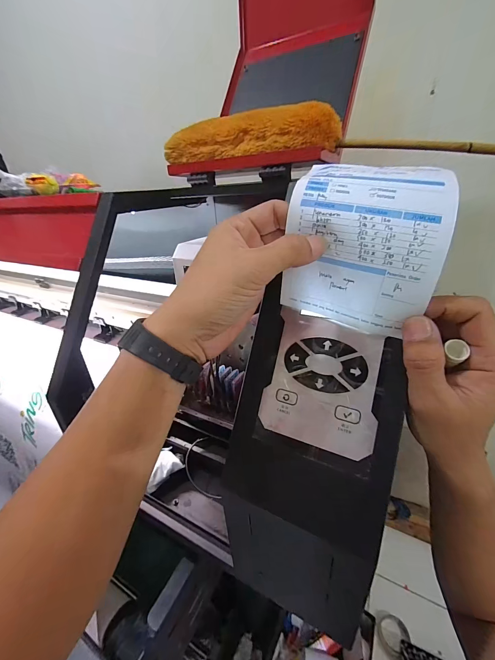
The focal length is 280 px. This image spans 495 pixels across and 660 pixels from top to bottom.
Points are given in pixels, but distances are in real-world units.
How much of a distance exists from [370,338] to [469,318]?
6.2 centimetres

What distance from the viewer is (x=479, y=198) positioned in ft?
3.328

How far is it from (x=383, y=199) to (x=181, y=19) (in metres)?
0.827

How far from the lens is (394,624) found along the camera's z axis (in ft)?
2.800

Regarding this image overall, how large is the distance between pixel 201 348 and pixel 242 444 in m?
0.101

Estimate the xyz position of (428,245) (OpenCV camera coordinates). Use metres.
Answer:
(0.114, -0.053, 0.177)

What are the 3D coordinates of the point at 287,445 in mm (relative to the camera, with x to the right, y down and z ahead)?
(33, 94, 228)

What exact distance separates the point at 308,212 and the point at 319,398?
0.461ft

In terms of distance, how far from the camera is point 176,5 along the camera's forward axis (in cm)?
63.5

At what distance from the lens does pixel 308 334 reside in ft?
0.777

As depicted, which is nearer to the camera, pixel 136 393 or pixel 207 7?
pixel 136 393

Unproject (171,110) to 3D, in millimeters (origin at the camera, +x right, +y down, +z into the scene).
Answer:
(-210, -604, 772)

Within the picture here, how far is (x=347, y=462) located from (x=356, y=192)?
193 millimetres

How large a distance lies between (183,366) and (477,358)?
0.640 feet

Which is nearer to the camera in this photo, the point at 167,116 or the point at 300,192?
the point at 300,192

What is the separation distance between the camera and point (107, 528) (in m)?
0.169

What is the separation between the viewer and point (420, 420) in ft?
0.652

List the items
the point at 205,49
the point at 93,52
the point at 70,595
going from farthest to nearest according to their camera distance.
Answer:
1. the point at 205,49
2. the point at 93,52
3. the point at 70,595

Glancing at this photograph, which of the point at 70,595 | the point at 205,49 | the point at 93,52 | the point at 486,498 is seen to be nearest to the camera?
the point at 70,595

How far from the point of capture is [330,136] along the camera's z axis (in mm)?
362

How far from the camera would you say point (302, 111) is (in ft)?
1.177

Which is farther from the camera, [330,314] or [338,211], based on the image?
[330,314]

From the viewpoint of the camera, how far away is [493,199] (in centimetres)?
97.3
